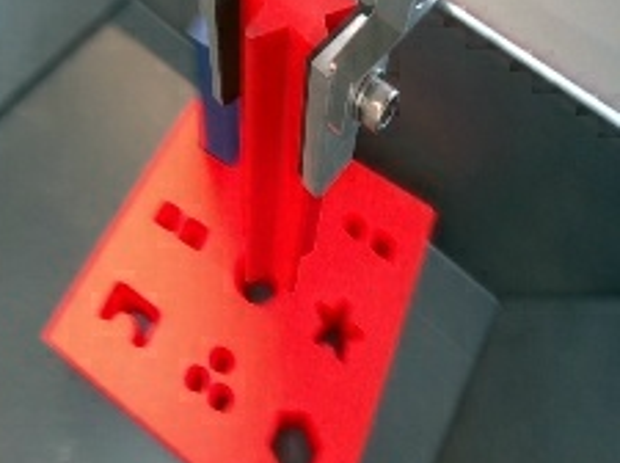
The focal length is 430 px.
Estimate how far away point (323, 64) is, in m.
0.110
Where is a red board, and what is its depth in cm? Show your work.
Location: (158, 318)
Endpoints: (114, 225), (378, 390)
Apparent size = sqrt((378 - 114)^2 + (390 - 225)^2) = 311 px
Physical size: about 22.9 cm
Distance = focal length * physical size / apparent size = 430 * 22.9 / 311 = 31.7 cm
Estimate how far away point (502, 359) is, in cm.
35.2
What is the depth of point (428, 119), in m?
0.362
